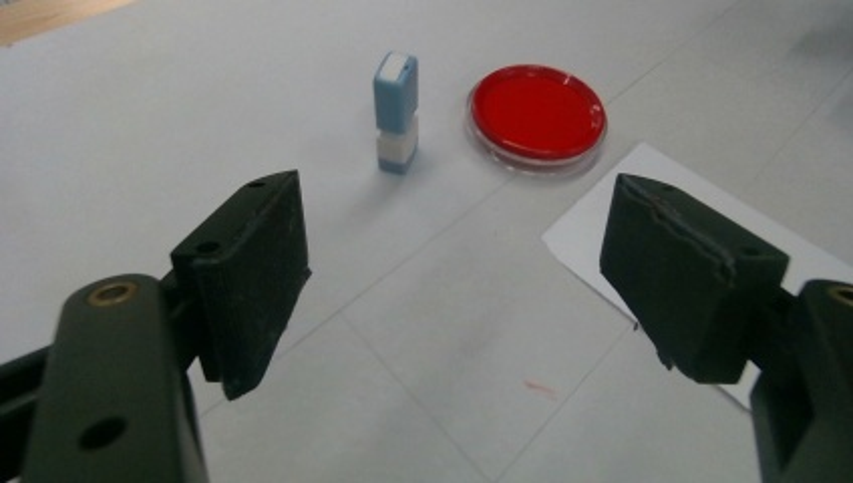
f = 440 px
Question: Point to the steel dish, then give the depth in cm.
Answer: I can't spot any steel dish.

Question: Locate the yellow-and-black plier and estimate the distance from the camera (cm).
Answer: I can't tell, because I don't see any yellow-and-black plier.

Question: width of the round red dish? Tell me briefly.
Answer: I'd put it at 7.6 cm.

